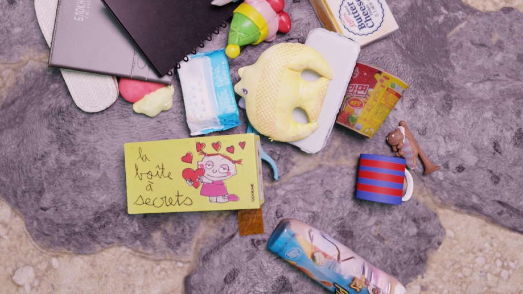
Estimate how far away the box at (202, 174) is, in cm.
86.1
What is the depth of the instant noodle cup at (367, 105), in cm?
89.7
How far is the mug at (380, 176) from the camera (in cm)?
89.5
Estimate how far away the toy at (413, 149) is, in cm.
91.1
